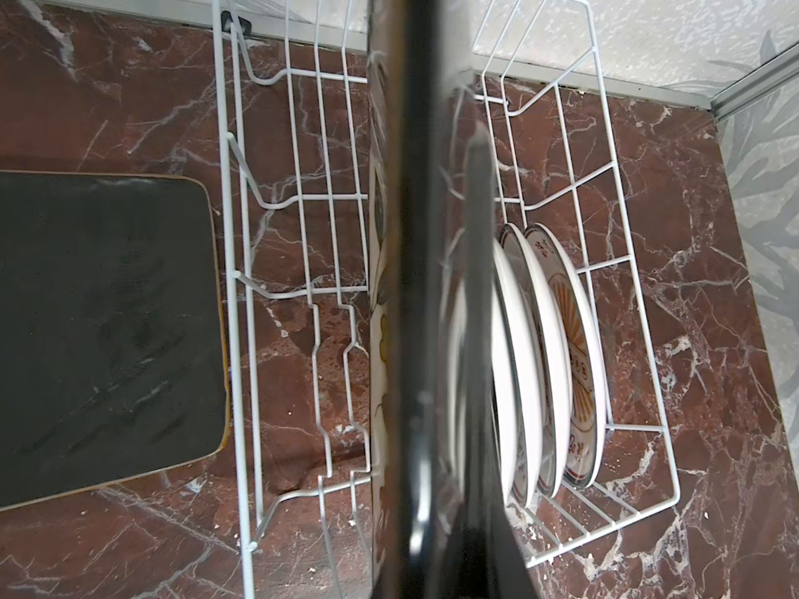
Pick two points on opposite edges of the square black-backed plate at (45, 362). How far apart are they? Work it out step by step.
Real size ≈ 20.8 cm
Edge pixels: (43, 173), (43, 497)
Size in pixels = 497 - 173 = 324 px
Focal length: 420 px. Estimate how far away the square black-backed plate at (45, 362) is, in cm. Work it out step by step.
Depth = focal length · real size / size in pixels = 420 · 20.8 / 324 = 27.0 cm
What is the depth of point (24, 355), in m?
0.279
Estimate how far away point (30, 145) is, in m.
0.309
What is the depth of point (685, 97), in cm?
67.7
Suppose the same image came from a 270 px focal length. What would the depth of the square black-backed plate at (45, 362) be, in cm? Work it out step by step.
Depth = focal length · real size / size in pixels = 270 · 20.8 / 324 = 17.3 cm
